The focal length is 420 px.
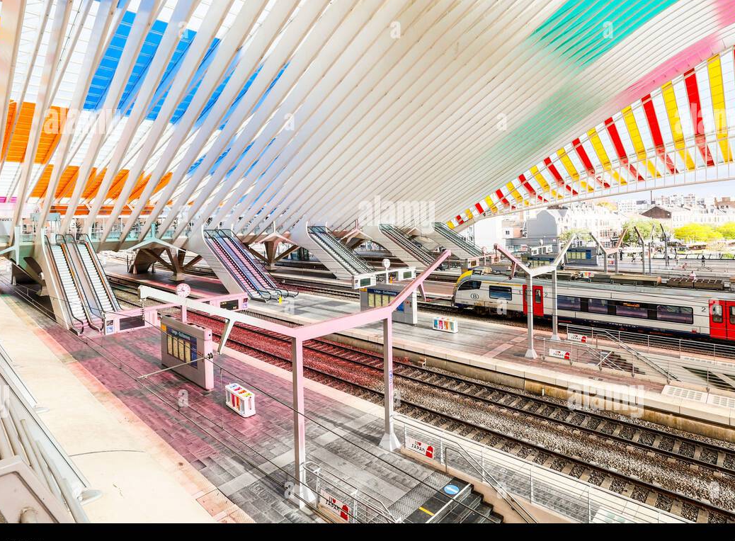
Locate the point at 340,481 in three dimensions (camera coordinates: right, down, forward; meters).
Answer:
(-0.40, 3.24, 6.80)

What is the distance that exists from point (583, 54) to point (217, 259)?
72.3 feet

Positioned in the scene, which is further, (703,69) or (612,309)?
(703,69)

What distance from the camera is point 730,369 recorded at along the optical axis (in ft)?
33.3

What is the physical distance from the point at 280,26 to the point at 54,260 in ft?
53.4

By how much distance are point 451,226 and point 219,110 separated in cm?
3296

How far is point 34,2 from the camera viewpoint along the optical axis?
11572 mm

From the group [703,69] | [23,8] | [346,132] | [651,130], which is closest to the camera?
[23,8]

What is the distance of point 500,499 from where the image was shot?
6.14 m

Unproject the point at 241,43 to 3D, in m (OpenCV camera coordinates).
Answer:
(-3.41, -6.19, 11.48)

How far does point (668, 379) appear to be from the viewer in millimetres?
10390

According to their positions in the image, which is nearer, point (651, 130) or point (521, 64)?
point (521, 64)

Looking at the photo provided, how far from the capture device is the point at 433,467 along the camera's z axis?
7.15 metres

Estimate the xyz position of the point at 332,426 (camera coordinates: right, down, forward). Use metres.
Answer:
(-0.68, 3.12, 8.80)

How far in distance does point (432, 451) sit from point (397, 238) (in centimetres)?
2702

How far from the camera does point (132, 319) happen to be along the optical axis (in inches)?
747

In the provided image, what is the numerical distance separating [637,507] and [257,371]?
30.6 feet

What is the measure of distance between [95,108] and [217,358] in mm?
13353

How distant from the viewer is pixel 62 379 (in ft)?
38.6

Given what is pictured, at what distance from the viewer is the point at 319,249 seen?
28504 mm

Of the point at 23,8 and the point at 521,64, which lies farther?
the point at 521,64

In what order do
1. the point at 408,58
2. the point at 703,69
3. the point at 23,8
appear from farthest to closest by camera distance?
the point at 703,69, the point at 408,58, the point at 23,8

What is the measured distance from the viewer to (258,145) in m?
17.0
